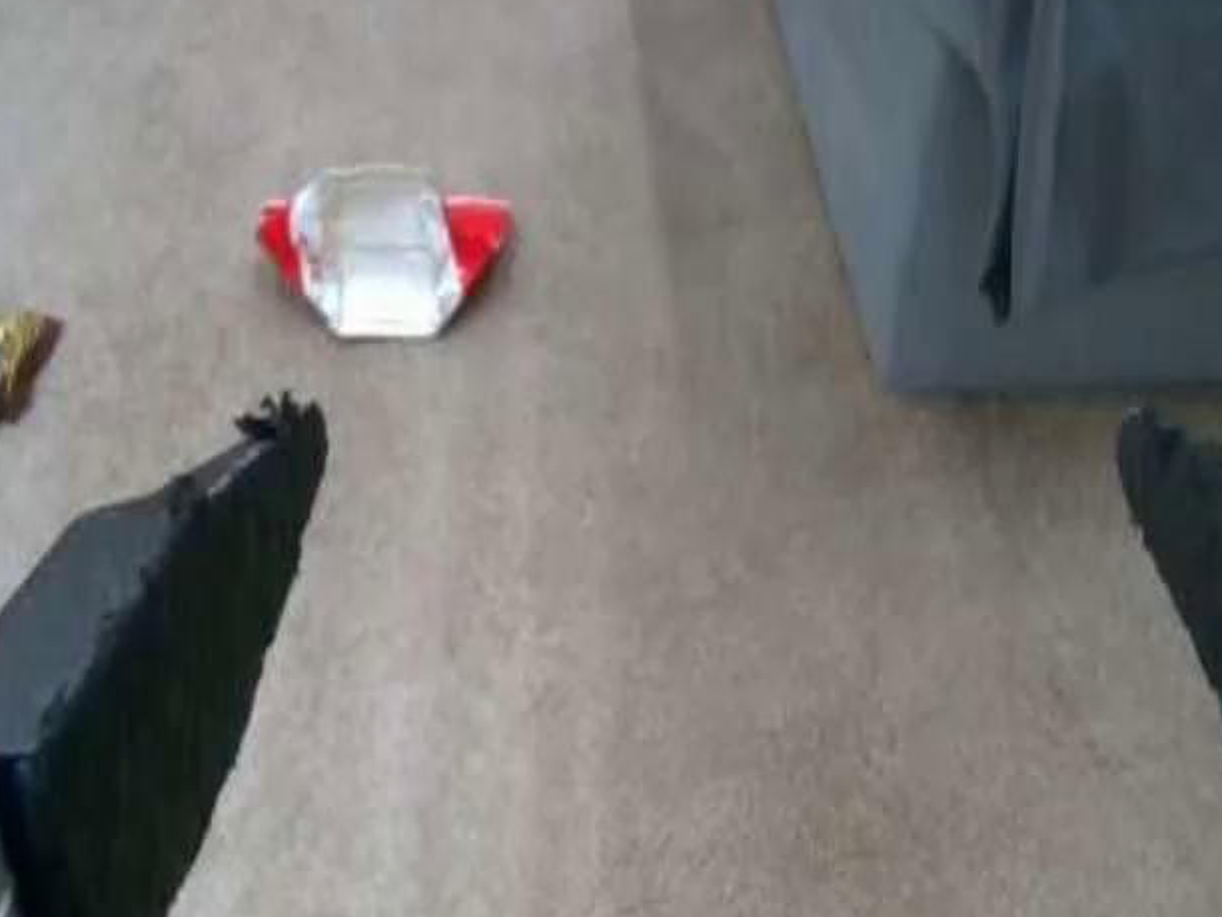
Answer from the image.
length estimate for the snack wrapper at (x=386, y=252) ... 0.14 m
